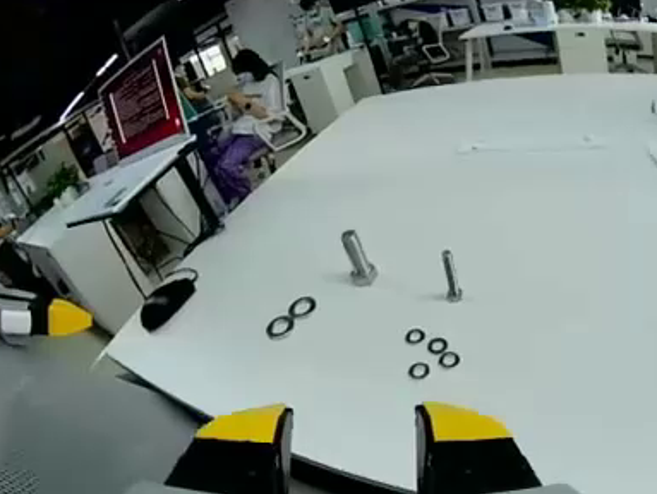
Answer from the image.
Q1. Tell me the distance between the camera and the bench near (589, 285).
[A] 0.7 m
[B] 0.3 m
[C] 0.5 m
A1. B

Q2. At what distance from the camera does the spot at pixel (55, 143) appear?
[A] 6.7 m
[B] 4.1 m
A2. B

Q3. The spot at pixel (626, 115) to the bench near (589, 285), how far? Measure in m. A rough figure will do.
A3. 0.6 m

Q4. How far does the camera sit from the spot at pixel (345, 21)?
[A] 11.5 m
[B] 7.1 m
[C] 4.4 m
A4. C

Q5. Need depth of the spot at pixel (608, 194) from the camera.
[A] 0.2 m
[B] 0.4 m
A5. B

Q6. What is the distance between the camera and the spot at pixel (319, 331)?
[A] 0.4 m
[B] 0.8 m
A6. A

